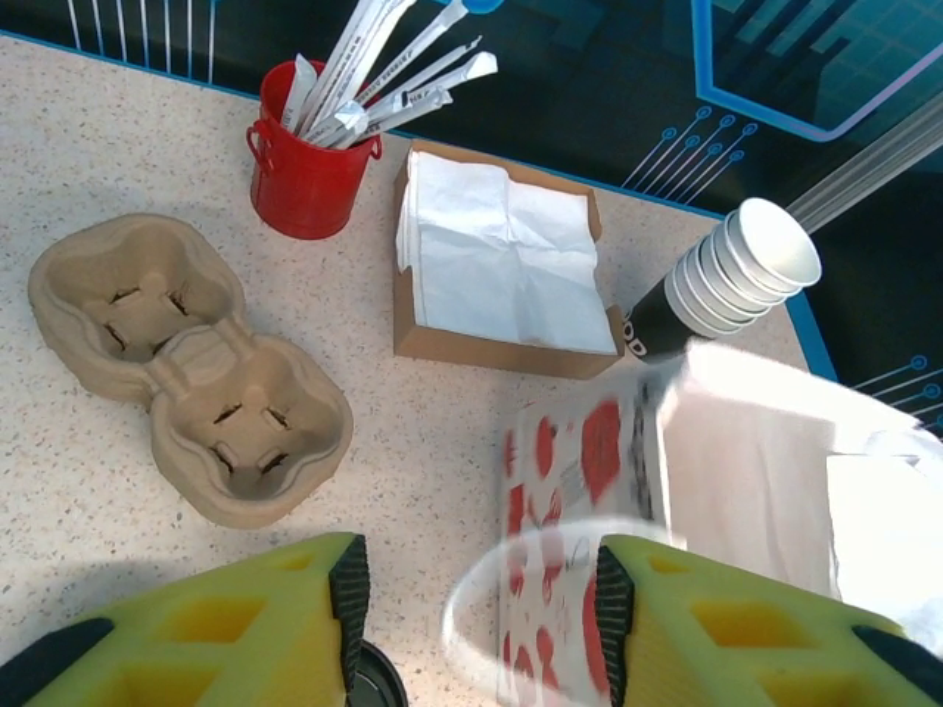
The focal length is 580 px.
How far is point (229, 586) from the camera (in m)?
0.071
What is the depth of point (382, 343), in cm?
50.3
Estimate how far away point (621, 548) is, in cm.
8.2
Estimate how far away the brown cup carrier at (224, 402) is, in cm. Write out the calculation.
Real size ≈ 21.6 cm
Endpoints: (73, 234), (307, 494)
Size in the image = √((307 - 73)² + (494 - 234)²) = 350 px
Depth = focal length × real size / size in the image = 580 × 21.6 / 350 = 35.8 cm
